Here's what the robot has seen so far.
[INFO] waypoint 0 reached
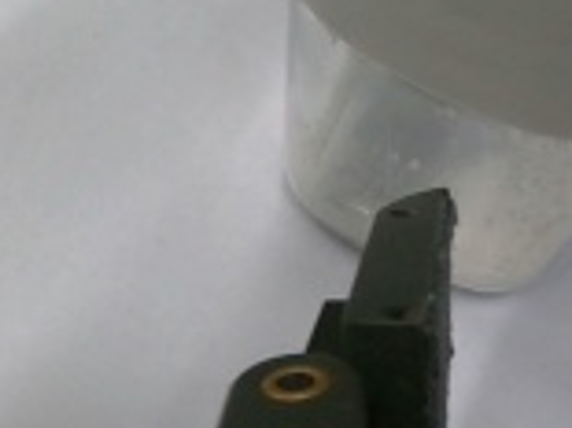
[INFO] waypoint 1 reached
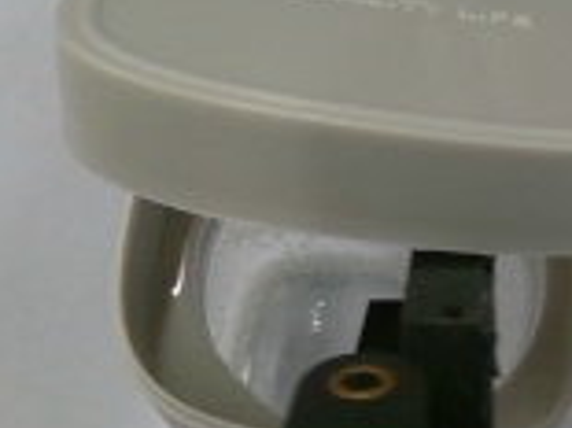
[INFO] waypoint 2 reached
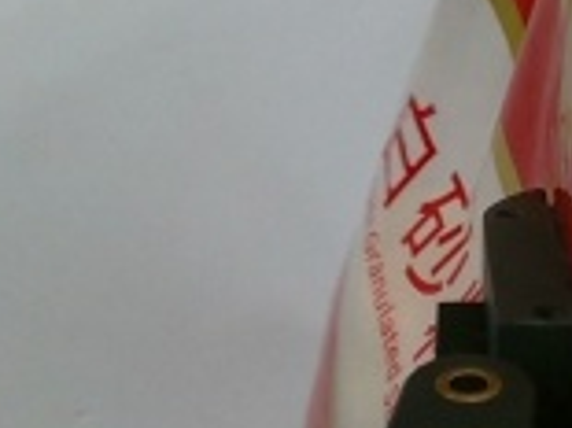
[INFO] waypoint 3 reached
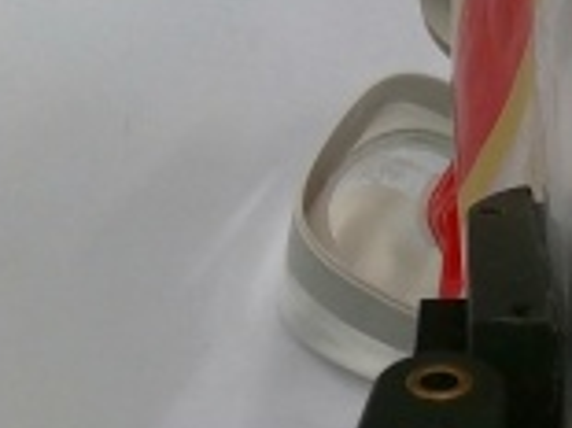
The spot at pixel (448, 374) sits 7.7 cm from the camera.
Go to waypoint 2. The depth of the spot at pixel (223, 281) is 28.3 cm.
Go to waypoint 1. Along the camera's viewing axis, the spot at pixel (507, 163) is 7.0 cm out.
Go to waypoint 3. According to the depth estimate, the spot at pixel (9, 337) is 32.0 cm from the camera.
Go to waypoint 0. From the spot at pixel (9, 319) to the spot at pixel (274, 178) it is 6.5 cm.
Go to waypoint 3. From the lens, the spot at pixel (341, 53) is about 37.2 cm away.
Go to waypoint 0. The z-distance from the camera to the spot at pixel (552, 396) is 17.3 cm.
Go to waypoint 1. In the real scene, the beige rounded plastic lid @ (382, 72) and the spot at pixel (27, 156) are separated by 19.2 cm, point to point.
